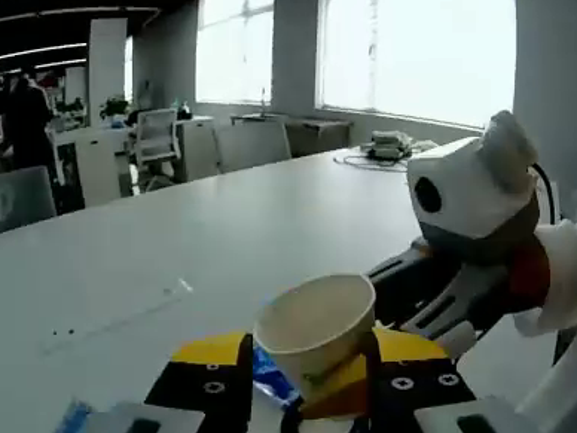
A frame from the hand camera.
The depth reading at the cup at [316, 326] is 17 cm.
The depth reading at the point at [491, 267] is 15 cm.
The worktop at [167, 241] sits 71 cm from the camera.
